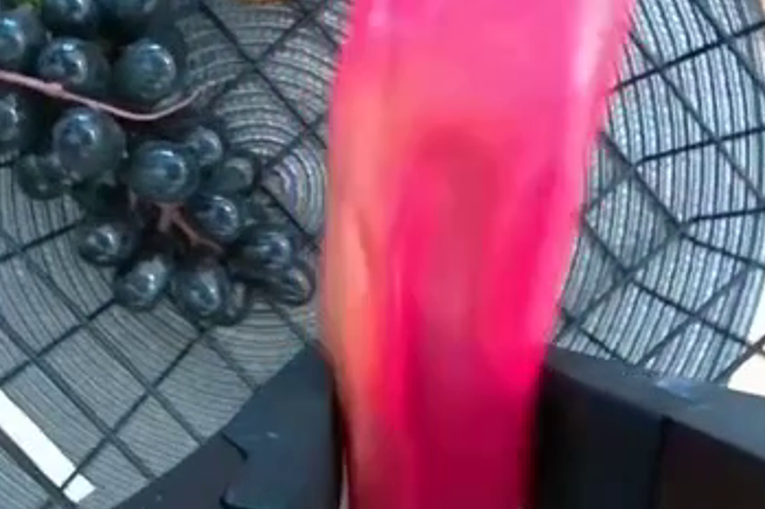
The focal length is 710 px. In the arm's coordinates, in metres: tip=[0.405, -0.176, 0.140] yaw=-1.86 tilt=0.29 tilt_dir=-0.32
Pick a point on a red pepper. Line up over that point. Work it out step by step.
Red pepper: at (474, 181)
Where the gripper would land: (423, 368)
Error right in the picture ≈ 0.002 m
Error up in the picture ≈ 0.028 m
Picture right, in the arm's axes = (cos(yaw), sin(yaw)) = (cos(-1.86), sin(-1.86)) = (-0.285, -0.958)
Picture up, in the arm's axes = (-sin(yaw), cos(yaw)) = (0.958, -0.285)
Move = error right · picture right + error up · picture up = 0.002 · (-0.285, -0.958) + 0.028 · (0.958, -0.285) = (0.026, -0.010) m
New position = tip + move = (0.405, -0.176) + (0.026, -0.010) = (0.431, -0.186) m
Length of the move = √(0.026² + (-0.010)²) = 0.028 m
Already lined up (within 0.02 m)? 0.028 ≥ 0.02, so no
